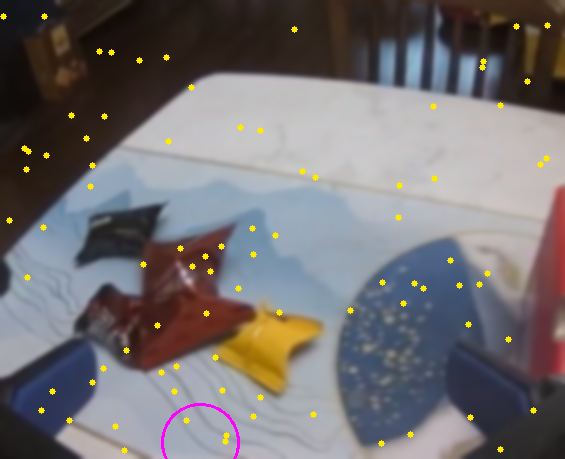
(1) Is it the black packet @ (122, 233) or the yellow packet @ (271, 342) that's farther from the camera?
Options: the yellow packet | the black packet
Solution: the black packet
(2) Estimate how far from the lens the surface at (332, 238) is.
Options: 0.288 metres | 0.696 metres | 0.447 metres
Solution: 0.447 metres
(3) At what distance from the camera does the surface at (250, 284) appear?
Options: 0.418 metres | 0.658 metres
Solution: 0.418 metres
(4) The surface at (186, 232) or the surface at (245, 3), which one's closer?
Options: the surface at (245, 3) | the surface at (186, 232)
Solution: the surface at (186, 232)
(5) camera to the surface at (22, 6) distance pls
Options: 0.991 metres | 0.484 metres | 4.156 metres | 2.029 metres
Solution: 2.029 metres
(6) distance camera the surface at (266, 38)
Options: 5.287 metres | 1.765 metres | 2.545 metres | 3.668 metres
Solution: 2.545 metres
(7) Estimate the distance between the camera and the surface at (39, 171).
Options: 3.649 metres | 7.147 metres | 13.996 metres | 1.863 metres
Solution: 1.863 metres
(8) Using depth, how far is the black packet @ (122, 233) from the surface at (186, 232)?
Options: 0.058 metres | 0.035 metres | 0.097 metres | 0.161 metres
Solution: 0.058 metres
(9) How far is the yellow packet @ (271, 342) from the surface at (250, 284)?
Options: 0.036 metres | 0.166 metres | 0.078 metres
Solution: 0.078 metres
